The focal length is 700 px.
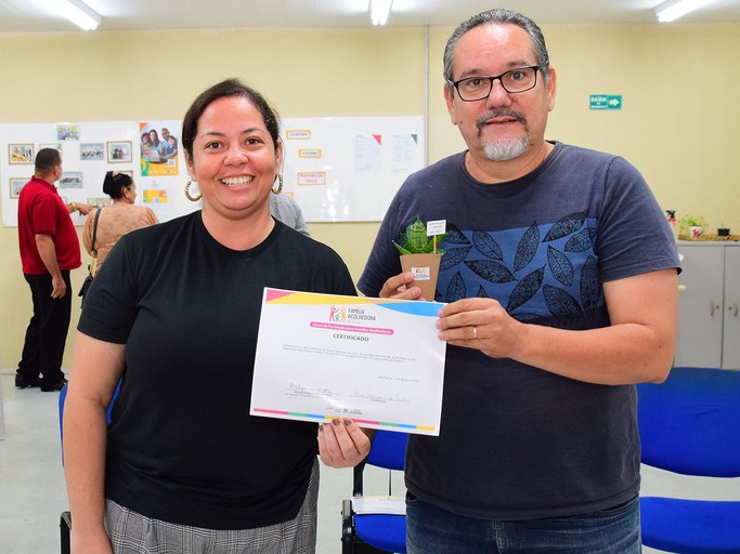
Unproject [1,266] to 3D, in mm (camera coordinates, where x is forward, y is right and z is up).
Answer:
(6403, -3386, 94)

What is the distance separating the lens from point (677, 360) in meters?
6.08

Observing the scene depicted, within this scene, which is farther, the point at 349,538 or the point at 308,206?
the point at 308,206

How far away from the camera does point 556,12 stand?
5.98 meters

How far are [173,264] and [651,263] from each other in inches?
34.5

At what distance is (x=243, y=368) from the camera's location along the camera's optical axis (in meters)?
1.31

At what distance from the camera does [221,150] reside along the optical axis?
134 centimetres

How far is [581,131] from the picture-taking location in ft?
21.1

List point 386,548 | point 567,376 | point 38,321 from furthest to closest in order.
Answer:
point 38,321 > point 386,548 > point 567,376

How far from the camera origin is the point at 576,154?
4.52 ft

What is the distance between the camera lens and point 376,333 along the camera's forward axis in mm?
1292

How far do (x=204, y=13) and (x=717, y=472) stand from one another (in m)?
5.13

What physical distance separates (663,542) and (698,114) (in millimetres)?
5329

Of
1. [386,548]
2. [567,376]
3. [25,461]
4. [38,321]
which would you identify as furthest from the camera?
[38,321]

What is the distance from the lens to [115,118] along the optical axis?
6307mm

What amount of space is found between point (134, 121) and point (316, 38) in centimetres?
181

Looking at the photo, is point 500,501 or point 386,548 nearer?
point 500,501

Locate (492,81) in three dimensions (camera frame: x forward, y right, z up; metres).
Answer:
(1.34, 0.23, 0.37)

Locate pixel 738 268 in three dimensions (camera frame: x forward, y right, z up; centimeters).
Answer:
(605, 314, 7)

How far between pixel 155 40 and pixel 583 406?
595cm

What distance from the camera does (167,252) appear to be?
1.35 metres

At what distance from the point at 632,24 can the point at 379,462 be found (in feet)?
17.6

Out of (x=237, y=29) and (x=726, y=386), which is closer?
(x=726, y=386)
